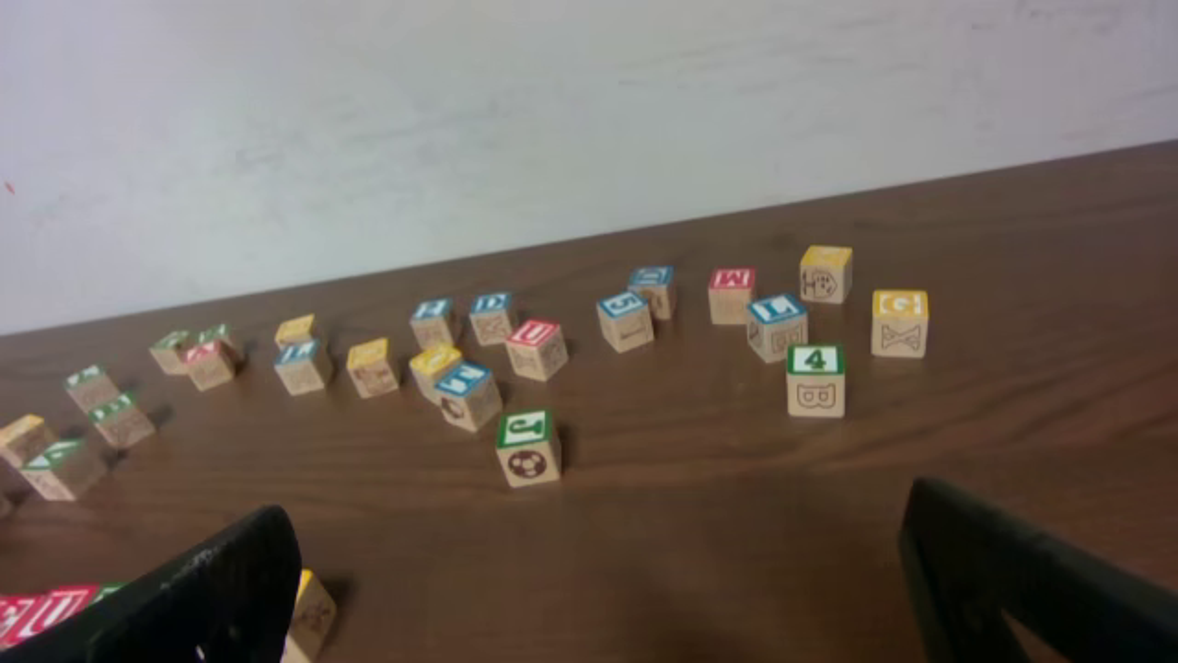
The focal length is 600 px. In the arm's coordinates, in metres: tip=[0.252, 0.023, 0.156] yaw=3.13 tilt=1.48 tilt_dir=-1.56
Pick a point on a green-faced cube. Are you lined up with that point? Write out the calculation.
Green-faced cube: pixel (529, 442)
Spot straight below the gripper: below the image
Error right in the image ≈ -0.058 m
Error up in the image ≈ 0.187 m
Image right, in the arm's axes = (cos(yaw), sin(yaw)) = (cos(3.13), sin(3.13)) = (-1.000, 0.012)
Image up, in the arm's axes = (-sin(yaw), cos(yaw)) = (-0.012, -1.000)
Move = error right × image right + error up × image up = -0.058 × (-1.000, 0.012) + 0.187 × (-0.012, -1.000) = (0.056, -0.188) m
Goal = tip + move = (0.252, 0.023) + (0.056, -0.188) = (0.308, -0.165) m
Length of the move = √(0.056² + (-0.188)²) = 0.196 m
Lined up (within 0.02 m)? 0.196 ≥ 0.02, so no
